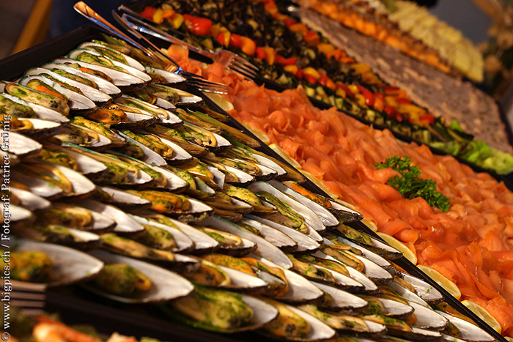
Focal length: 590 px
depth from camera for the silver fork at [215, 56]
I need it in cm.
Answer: 76.8 centimeters.
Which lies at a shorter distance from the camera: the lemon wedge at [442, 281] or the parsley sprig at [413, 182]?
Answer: The lemon wedge.
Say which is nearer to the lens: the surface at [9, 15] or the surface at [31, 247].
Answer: The surface at [31, 247].
